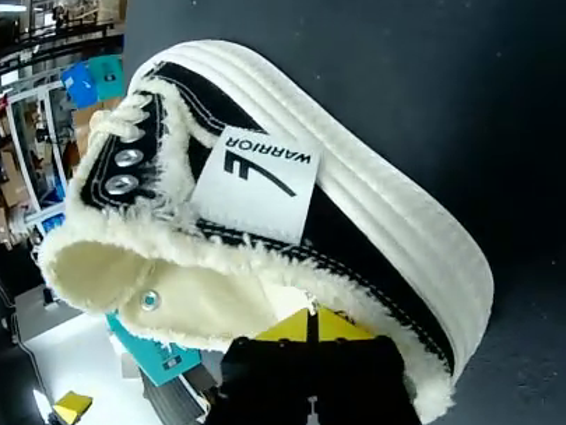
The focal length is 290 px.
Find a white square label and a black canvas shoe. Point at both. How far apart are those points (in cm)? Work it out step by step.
White square label: at (255, 181), depth ≈ 8.8 cm
Black canvas shoe: at (358, 238), depth ≈ 8.4 cm
Offset in the image plane ≈ 3.5 cm
Depth offset = 8.8 - 8.4 = 0.4 cm
Total distance = √(offset in the image plane² + depth offset²) = √(3.5² + 0.4²) = 3.5 cm
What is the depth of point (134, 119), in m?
0.12
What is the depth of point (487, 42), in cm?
7.0
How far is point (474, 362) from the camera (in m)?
0.10
